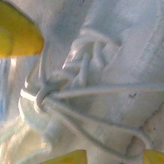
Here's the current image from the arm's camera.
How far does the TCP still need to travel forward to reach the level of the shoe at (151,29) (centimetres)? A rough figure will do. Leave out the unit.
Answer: 6
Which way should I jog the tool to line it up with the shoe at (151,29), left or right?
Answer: right
